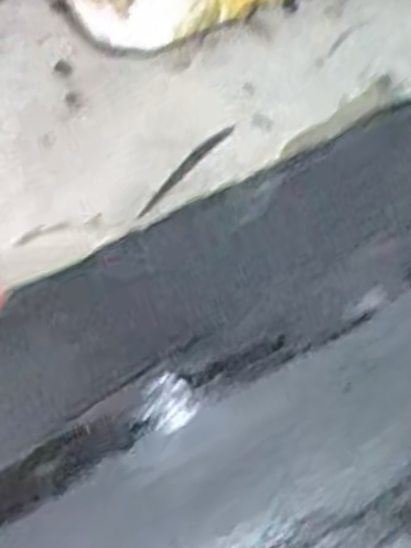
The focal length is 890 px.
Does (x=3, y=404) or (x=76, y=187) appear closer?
(x=3, y=404)

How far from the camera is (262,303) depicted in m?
0.529

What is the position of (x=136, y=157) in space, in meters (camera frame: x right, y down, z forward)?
(-0.045, -0.076, 0.573)

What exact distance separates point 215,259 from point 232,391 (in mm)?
82

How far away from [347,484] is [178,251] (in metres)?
0.166

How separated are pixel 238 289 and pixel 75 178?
130 millimetres

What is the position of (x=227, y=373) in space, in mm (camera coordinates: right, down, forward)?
(13, 57, 512)

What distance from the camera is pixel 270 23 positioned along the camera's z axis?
0.612 metres

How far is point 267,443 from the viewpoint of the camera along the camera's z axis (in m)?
0.500

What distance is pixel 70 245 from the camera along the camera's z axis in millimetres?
559

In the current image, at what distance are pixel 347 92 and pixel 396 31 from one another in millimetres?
64

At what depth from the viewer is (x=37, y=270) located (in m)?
0.550

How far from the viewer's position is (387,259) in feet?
1.792

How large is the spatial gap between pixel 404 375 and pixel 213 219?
14.8 centimetres

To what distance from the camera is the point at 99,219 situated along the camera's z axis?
56.5cm

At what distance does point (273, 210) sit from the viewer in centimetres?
55.7

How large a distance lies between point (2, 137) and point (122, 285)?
0.139 m

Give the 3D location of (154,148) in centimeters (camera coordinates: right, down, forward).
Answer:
(-3.3, -8.2, 57.6)

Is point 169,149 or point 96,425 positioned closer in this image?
point 96,425

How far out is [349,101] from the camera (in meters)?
0.601

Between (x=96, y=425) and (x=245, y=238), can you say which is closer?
(x=96, y=425)
